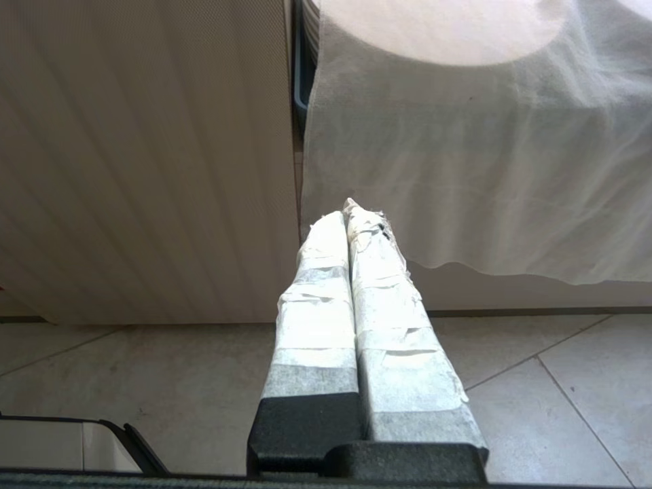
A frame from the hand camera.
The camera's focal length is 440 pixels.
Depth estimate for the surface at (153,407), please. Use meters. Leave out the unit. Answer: 0.661
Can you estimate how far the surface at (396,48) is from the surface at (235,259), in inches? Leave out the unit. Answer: 11.7
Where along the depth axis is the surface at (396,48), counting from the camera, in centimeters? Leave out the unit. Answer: 33.2
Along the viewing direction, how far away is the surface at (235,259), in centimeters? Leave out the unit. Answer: 51.6
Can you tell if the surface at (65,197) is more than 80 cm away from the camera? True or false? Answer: False
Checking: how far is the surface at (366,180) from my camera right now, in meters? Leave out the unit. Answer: 0.409
